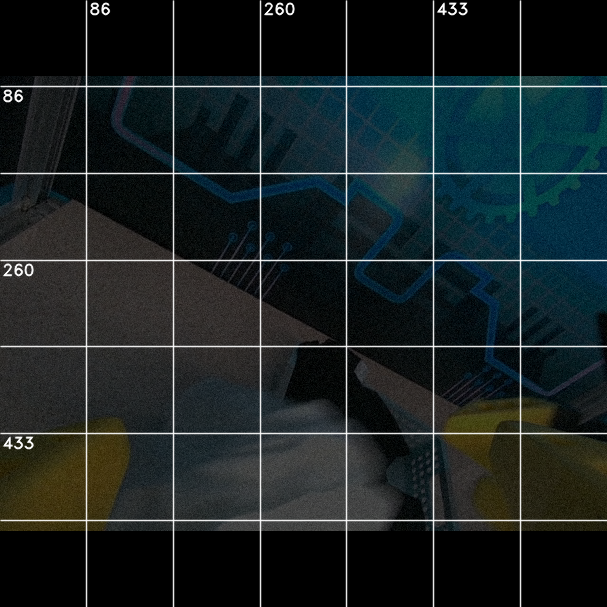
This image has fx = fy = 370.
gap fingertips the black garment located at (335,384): 411 millimeters
